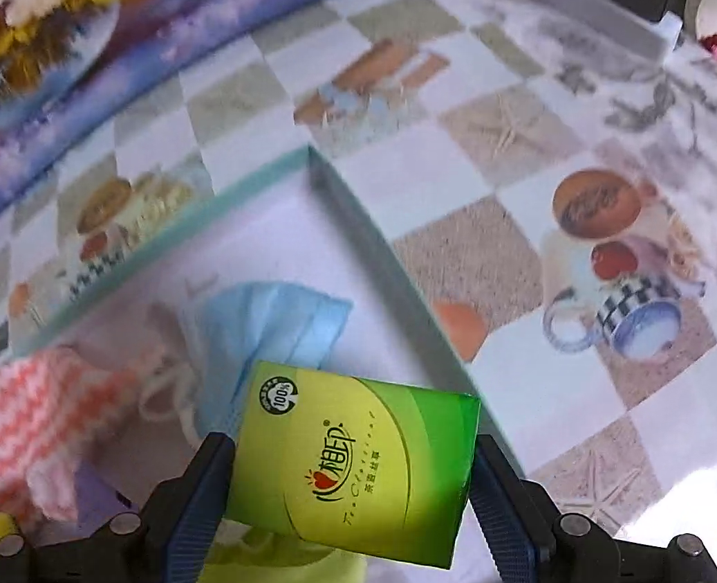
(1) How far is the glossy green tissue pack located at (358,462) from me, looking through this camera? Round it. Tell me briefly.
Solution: I'd estimate 10 centimeters.
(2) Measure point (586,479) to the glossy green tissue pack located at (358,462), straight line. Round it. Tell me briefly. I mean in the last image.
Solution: My estimate is 11 centimeters.
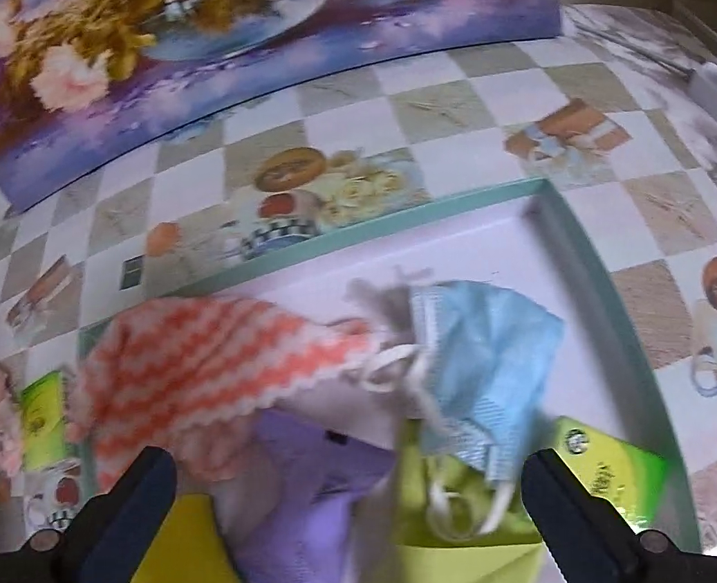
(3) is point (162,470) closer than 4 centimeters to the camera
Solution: No.
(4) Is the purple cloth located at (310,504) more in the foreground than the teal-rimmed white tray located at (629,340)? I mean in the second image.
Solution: Yes.
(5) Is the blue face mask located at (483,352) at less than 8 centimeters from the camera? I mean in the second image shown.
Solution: No.
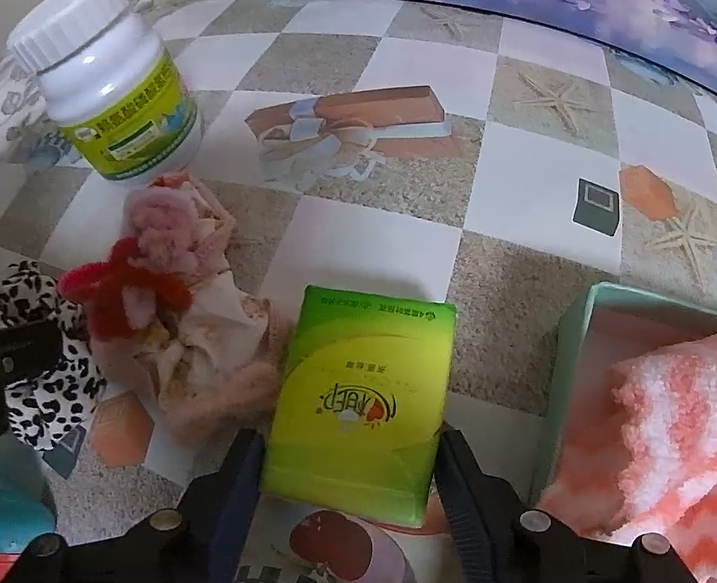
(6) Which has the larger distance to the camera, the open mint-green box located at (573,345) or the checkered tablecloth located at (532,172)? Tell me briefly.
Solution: The checkered tablecloth is further away.
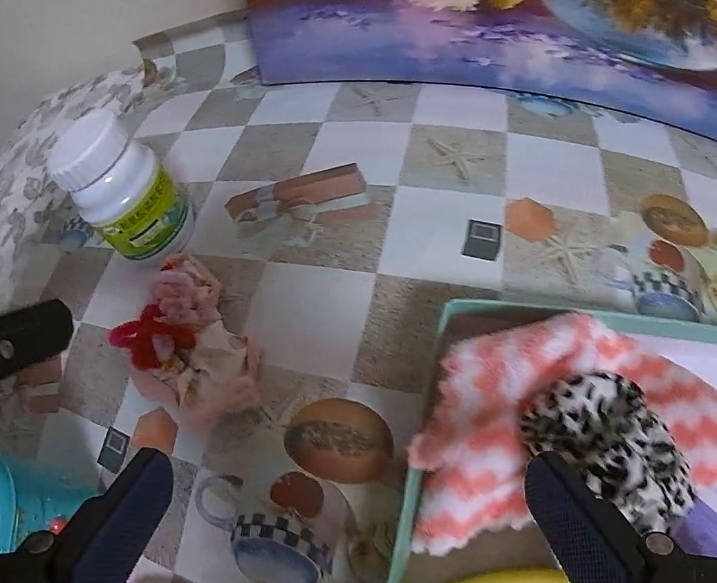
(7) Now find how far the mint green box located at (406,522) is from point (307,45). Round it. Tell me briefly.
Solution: Somewhere around 34 centimeters.
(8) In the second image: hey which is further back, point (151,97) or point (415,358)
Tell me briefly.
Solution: My answer is point (151,97).
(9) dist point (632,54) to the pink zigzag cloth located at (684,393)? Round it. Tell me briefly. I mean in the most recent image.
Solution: Around 24 centimeters, point to point.
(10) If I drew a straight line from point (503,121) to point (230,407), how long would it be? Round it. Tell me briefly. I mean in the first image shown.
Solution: About 20 centimeters.
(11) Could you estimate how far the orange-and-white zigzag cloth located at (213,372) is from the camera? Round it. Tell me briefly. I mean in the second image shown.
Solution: Around 20 centimeters.
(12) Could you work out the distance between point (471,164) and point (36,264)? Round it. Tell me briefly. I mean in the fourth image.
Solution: 36 centimeters
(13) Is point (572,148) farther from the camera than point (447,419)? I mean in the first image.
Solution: Yes.
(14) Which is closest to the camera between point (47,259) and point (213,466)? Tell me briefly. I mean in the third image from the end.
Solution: Point (213,466).
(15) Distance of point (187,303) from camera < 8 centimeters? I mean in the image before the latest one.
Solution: No.
